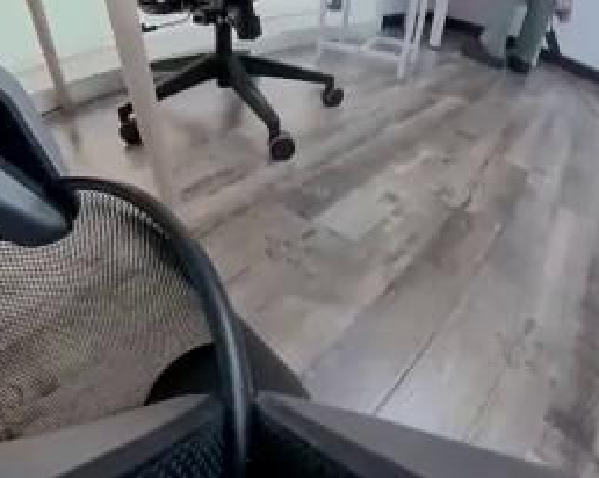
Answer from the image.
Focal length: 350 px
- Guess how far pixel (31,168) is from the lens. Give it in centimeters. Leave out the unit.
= 14.8
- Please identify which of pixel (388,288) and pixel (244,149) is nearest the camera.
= pixel (388,288)
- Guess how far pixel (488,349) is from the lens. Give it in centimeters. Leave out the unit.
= 50.1
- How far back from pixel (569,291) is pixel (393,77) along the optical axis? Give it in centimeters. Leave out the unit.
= 79.9
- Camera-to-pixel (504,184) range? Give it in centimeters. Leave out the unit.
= 86.1
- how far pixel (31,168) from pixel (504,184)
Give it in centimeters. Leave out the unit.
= 98.7
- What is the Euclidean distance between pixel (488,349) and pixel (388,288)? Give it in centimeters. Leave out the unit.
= 18.0
